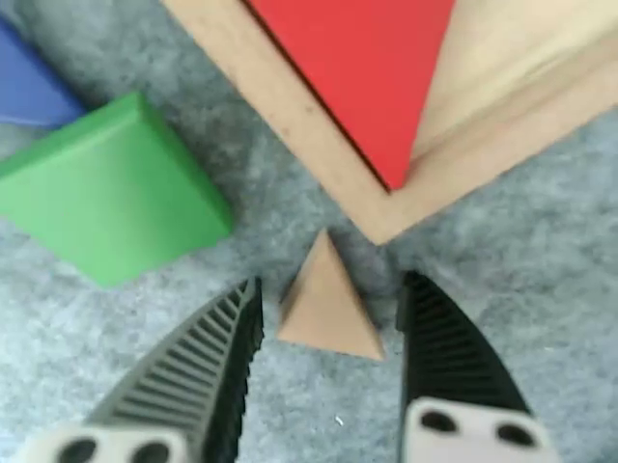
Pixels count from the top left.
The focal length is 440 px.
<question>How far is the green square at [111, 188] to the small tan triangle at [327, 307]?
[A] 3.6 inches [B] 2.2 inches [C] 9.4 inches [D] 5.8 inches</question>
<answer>B</answer>
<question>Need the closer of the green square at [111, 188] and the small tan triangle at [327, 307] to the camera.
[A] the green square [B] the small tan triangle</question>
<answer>A</answer>
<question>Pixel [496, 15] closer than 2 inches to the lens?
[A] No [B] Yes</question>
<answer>A</answer>
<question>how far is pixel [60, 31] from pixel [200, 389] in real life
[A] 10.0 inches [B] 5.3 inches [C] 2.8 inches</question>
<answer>C</answer>
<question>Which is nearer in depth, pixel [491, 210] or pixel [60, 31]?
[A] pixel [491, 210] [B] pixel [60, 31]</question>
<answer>B</answer>
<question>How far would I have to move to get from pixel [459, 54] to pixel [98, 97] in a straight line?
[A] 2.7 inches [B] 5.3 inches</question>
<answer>A</answer>
